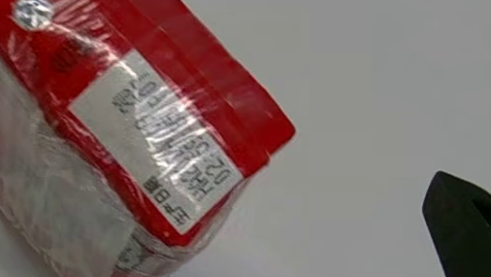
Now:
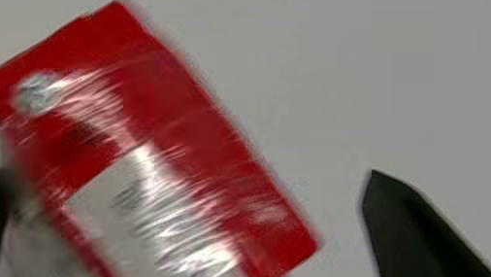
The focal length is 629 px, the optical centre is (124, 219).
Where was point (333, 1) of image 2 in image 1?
out of view
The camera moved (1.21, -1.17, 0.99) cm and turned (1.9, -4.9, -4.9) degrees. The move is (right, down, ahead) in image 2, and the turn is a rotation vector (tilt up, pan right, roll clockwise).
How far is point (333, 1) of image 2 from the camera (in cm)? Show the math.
In image 1: out of view, so can't triangulate
Depth by eye: about 22.4 cm
